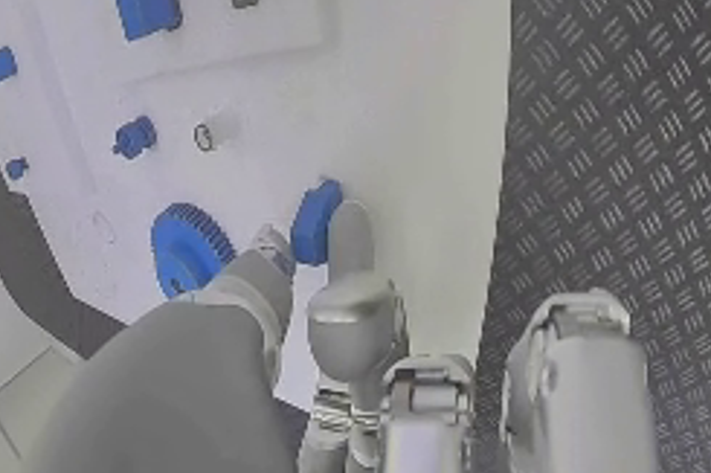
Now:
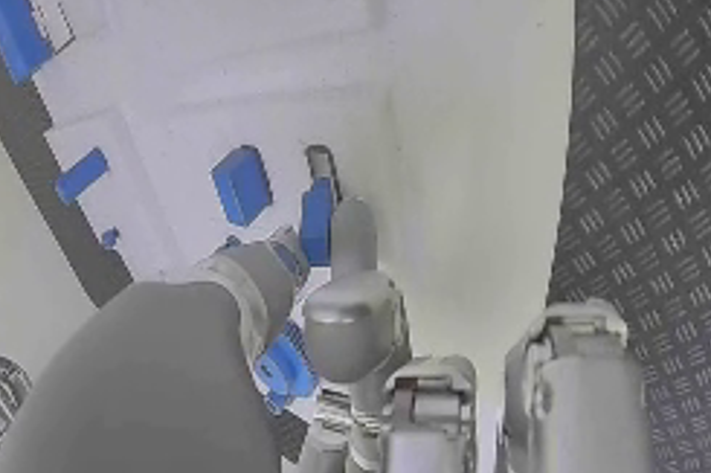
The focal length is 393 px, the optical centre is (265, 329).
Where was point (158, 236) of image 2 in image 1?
[64, 150]
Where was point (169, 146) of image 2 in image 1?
[77, 14]
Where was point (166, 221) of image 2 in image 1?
[73, 128]
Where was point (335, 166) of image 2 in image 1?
out of view
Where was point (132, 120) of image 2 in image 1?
[43, 3]
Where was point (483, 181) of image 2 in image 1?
out of view
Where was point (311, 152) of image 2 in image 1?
out of view
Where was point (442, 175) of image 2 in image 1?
out of view
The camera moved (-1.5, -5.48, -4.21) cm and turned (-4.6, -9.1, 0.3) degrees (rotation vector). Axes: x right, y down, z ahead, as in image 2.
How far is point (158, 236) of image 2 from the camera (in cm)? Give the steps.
In image 1: (64, 150)
Lens distortion: too large to triangulate
Depth ≈ 27.1 cm
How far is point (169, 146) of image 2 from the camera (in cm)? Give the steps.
In image 1: (77, 14)
Lens distortion: too large to triangulate
Depth ≈ 19.8 cm
